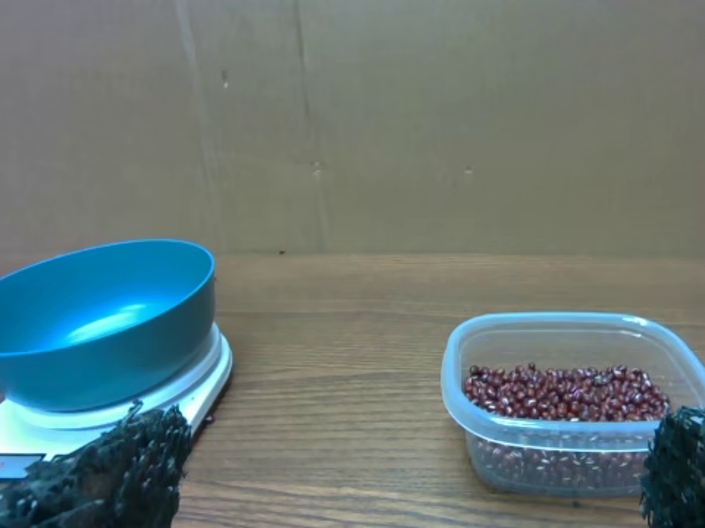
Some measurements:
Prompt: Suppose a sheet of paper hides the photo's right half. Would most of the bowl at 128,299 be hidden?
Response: no

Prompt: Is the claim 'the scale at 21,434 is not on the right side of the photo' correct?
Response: yes

